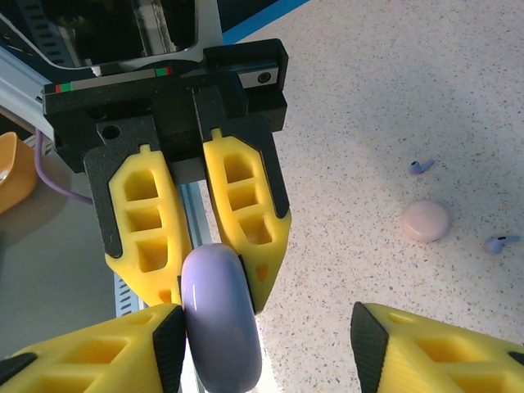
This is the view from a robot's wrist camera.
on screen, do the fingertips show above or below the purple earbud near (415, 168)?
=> below
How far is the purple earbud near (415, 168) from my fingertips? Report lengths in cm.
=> 35.7 centimeters
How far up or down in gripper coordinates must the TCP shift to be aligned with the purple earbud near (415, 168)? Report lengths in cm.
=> down by 6.6 centimeters
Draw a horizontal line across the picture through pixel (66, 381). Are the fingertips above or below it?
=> above
